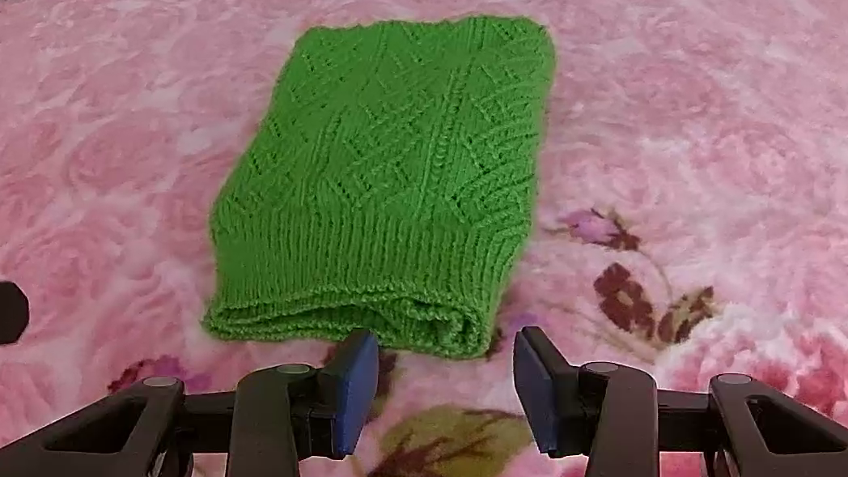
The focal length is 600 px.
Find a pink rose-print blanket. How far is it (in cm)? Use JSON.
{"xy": [811, 163], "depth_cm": 38.5}
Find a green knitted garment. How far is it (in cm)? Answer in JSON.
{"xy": [379, 200], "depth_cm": 31.8}
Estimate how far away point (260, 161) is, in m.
0.366
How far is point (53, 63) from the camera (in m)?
0.637
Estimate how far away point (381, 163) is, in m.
0.338
